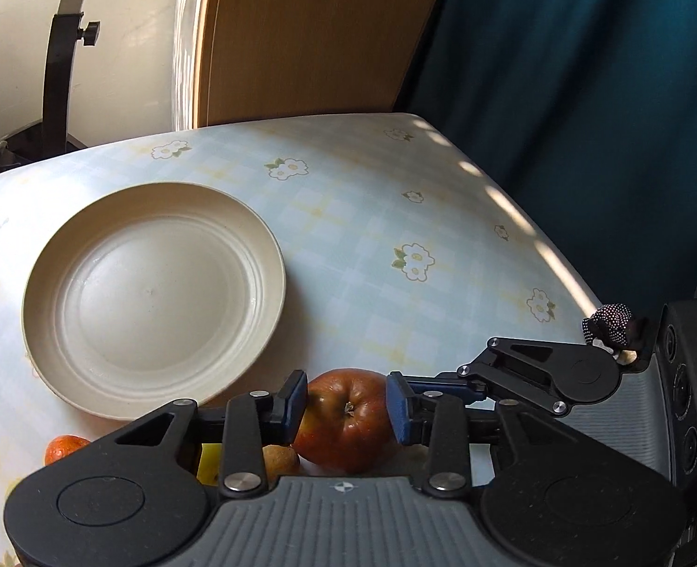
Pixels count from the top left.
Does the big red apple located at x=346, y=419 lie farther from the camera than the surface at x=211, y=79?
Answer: No
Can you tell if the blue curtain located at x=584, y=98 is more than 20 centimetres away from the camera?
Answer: Yes
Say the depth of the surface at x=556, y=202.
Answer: 44.3 centimetres.
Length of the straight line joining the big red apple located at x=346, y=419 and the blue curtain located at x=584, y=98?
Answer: 49.7 centimetres
